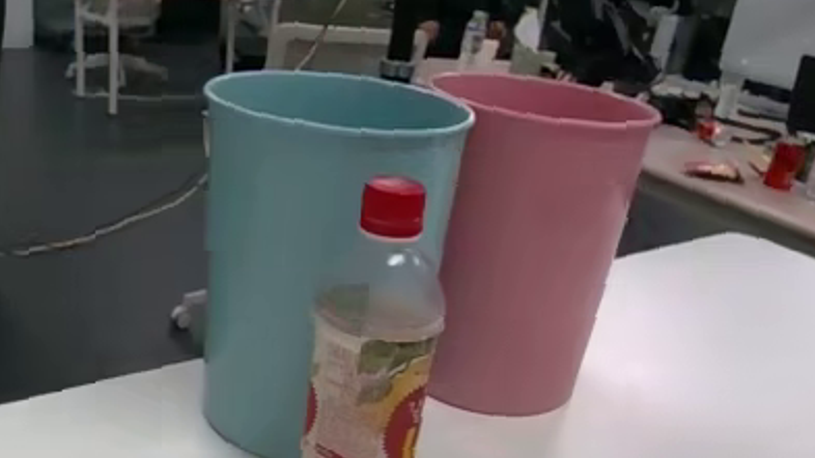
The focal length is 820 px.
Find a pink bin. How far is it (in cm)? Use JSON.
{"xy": [534, 237], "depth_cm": 54.1}
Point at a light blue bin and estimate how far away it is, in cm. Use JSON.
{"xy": [314, 253], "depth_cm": 45.6}
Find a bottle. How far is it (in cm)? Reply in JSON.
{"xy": [370, 380], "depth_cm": 40.2}
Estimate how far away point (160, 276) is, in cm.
280.4
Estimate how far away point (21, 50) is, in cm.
655.3
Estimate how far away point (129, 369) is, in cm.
221.5
